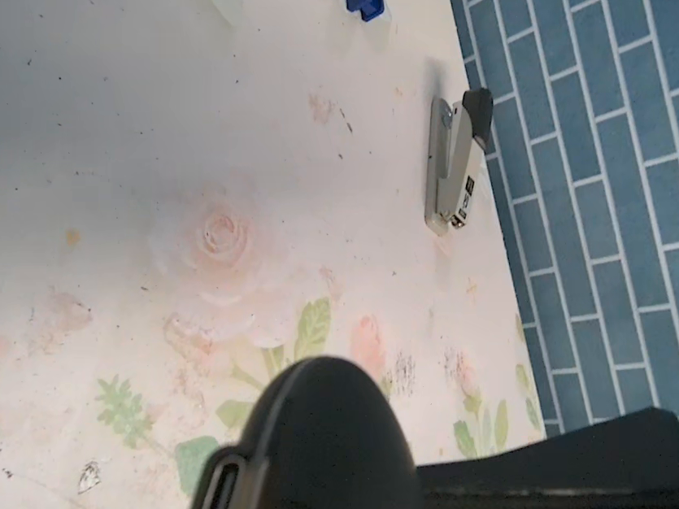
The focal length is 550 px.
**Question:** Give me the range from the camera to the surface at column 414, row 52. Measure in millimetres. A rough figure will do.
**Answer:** Roughly 581 mm.

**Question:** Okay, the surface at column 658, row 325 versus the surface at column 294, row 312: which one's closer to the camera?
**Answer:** It's the surface at column 294, row 312.

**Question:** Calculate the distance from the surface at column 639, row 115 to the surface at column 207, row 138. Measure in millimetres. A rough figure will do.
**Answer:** About 495 mm.

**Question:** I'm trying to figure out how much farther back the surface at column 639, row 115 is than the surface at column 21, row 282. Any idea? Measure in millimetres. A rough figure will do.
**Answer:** Approximately 329 mm.

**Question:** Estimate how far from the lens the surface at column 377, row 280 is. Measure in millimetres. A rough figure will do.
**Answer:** Around 457 mm.

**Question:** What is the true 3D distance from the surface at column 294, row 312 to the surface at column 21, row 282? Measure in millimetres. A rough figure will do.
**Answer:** approx 166 mm

